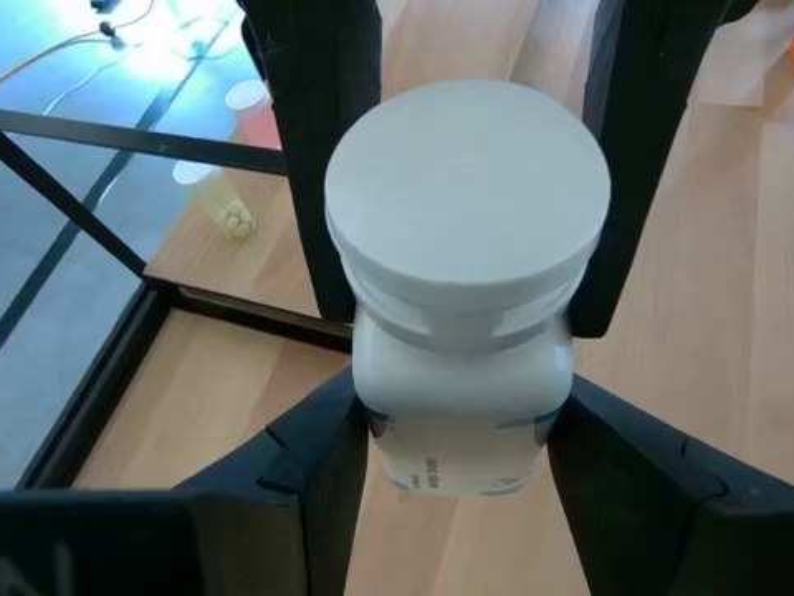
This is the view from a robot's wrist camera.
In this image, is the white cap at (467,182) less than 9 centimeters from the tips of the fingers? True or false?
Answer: true
